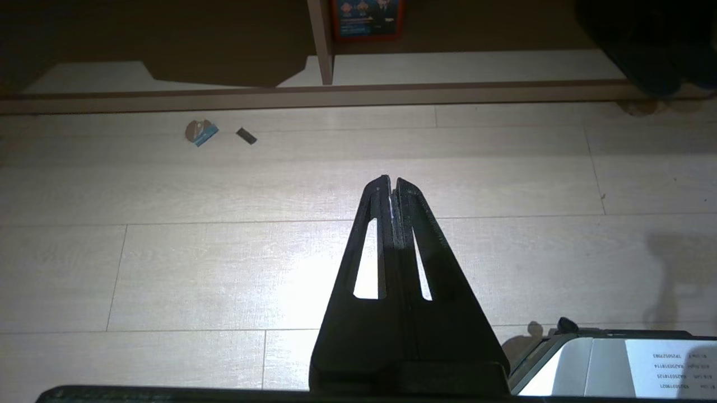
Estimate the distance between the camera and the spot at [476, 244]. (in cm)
68.7
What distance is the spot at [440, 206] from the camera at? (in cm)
71.0
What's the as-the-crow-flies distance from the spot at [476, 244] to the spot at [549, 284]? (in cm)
14.7
